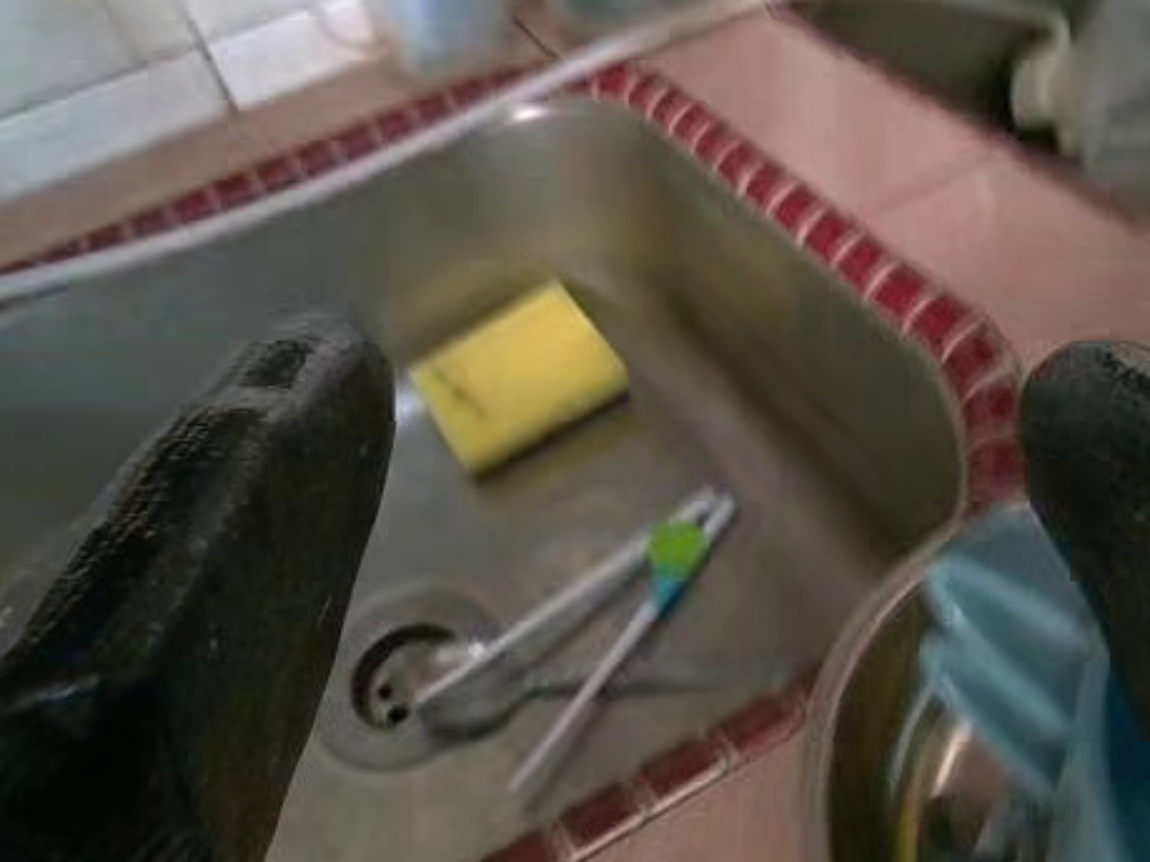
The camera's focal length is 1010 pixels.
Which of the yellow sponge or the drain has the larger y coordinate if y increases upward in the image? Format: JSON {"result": "the yellow sponge"}
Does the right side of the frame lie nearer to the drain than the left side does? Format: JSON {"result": "no"}
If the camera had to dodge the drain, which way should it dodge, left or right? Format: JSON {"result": "right"}
